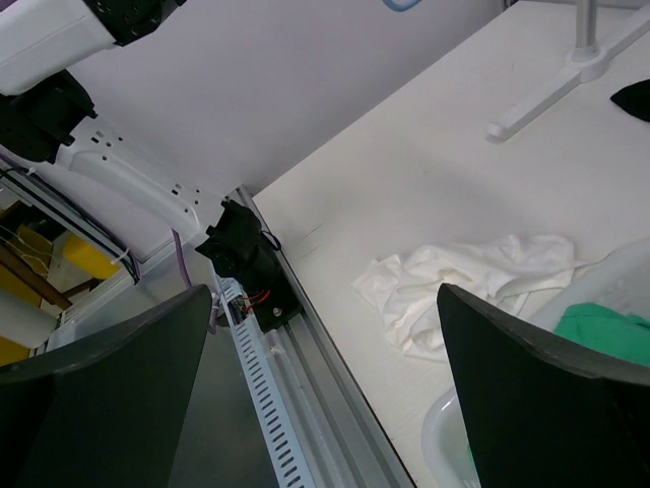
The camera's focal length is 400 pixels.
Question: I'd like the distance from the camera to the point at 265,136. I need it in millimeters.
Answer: 838 millimeters

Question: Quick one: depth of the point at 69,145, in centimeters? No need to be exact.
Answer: 42 centimeters

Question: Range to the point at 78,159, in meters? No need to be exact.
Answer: 0.43 meters

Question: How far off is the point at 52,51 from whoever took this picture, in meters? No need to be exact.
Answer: 0.34 meters

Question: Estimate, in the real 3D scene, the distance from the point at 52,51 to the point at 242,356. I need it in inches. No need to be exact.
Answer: 16 inches

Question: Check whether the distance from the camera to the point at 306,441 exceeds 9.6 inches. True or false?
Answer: True

